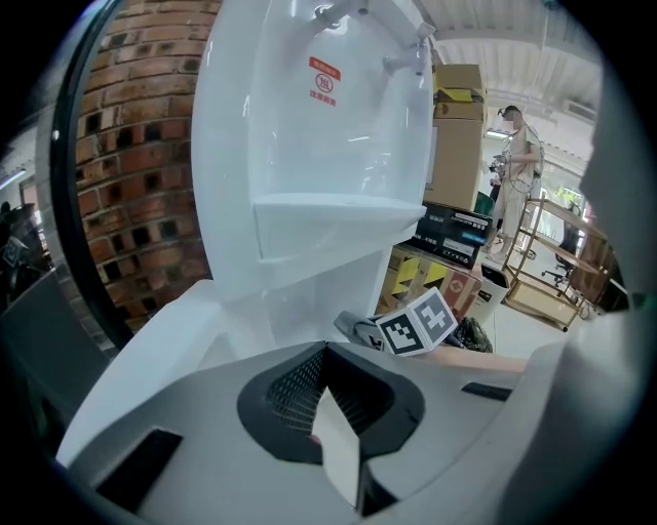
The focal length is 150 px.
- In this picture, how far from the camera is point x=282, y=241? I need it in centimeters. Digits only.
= 8.9
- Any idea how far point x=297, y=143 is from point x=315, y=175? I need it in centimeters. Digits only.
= 3.1
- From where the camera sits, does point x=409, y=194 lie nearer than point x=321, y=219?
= Nope
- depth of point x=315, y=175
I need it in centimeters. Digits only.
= 12.1
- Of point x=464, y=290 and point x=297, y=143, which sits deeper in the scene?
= point x=464, y=290
